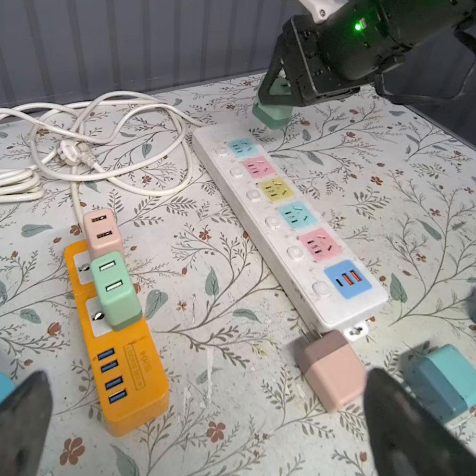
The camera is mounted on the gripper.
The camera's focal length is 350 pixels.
Question: If the power strip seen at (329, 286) were dragged vertically to the bottom of the photo, would the bottom-right quarter contain it?
Answer: Yes.

Question: Sweeping sideways from the photo's centre, which direction gets you to the edge without ever passing the teal plug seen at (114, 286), right or left?
Answer: Right.

Question: Pushing the power strip from its left side in the image, would it travel toward the edge or the middle of the photo?
Answer: The edge.

